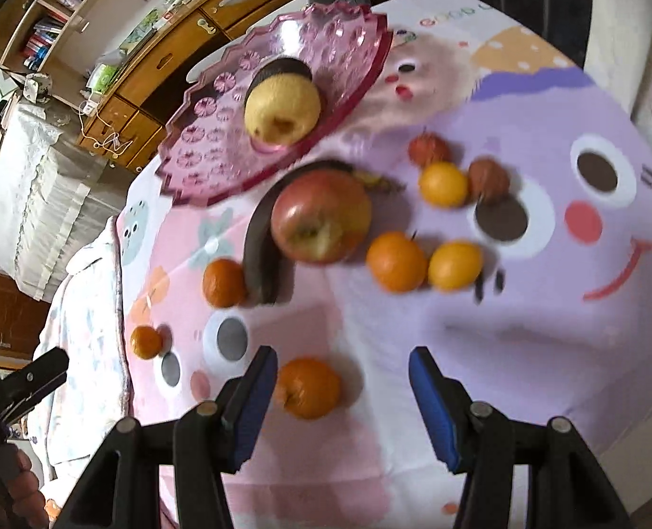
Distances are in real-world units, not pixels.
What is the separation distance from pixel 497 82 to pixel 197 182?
1.002ft

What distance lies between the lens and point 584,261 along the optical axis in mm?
140

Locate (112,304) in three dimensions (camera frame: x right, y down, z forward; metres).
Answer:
(-0.571, 0.099, 0.616)

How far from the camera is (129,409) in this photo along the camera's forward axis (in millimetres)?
510

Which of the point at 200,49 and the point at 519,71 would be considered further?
the point at 200,49

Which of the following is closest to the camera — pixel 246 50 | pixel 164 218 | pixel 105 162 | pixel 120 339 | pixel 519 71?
pixel 519 71

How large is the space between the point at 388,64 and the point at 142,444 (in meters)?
0.35

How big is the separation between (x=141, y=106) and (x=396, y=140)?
4.270 feet

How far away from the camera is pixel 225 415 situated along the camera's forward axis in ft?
0.24

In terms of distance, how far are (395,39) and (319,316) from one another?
0.32 metres

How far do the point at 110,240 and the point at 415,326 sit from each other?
2.764 feet

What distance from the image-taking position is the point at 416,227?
0.20m

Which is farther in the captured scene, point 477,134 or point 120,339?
point 120,339

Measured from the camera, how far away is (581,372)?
4.89 inches

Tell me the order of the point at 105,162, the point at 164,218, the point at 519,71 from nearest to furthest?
the point at 519,71 < the point at 164,218 < the point at 105,162

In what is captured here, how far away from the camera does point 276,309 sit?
0.783 feet

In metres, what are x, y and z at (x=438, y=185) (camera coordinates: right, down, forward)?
(0.073, -0.052, 0.174)

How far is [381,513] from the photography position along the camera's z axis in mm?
157

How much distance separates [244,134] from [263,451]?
0.34 meters

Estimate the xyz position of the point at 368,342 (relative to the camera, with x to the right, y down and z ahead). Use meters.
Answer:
(0.029, 0.055, 0.198)

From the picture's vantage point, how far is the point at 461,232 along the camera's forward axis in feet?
0.61

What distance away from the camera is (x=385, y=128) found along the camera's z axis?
0.768ft
